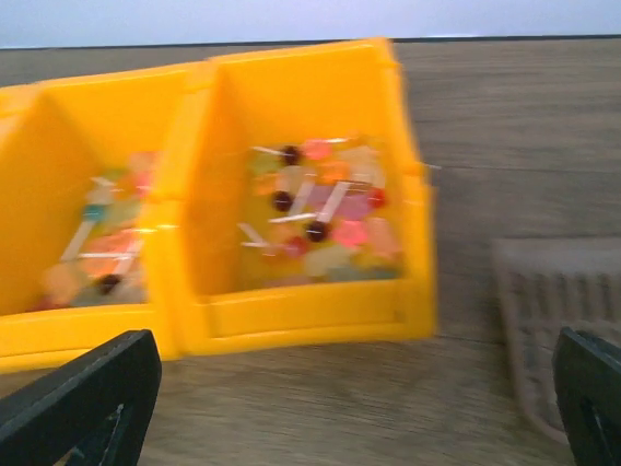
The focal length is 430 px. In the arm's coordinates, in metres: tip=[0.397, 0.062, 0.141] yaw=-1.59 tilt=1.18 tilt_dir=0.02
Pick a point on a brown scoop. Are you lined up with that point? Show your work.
Brown scoop: pixel (597, 319)
Where the gripper would land, going straight down: below the image
Gap right in the image ≈ 0.115 m
Gap up in the image ≈ 0.066 m
Image right, in the arm's axes = (cos(yaw), sin(yaw)) = (cos(-1.59), sin(-1.59)) = (-0.019, -1.000)
Image up, in the arm's axes = (-sin(yaw), cos(yaw)) = (1.000, -0.019)
Move = gap right × image right + gap up × image up = 0.115 × (-0.019, -1.000) + 0.066 × (1.000, -0.019) = (0.064, -0.116) m
Target = tip + move = (0.397, 0.062) + (0.064, -0.116) = (0.461, -0.054) m
Length of the move = √(0.064² + (-0.116)²) = 0.132 m
Lined up (within 0.02 m)? 0.132 ≥ 0.02, so no
